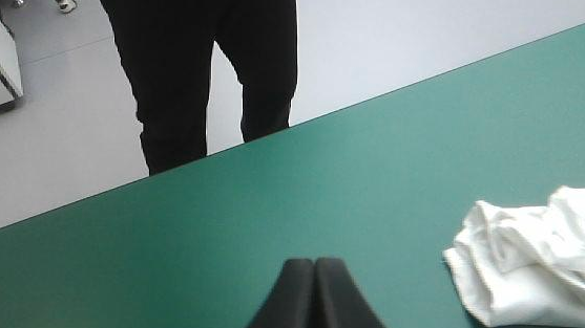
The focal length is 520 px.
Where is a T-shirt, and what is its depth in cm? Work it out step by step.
Pixel: (560, 263)
Edge pixels: (546, 206), (568, 326)
Size in the image = sqrt((568 - 546)^2 + (326 - 206)^2) = 122 px
True size: about 12.4 cm
Distance = focal length * true size / size in the image = 520 * 12.4 / 122 = 52.9 cm
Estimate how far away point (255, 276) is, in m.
0.60
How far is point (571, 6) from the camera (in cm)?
212.4
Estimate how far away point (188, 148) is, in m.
1.27
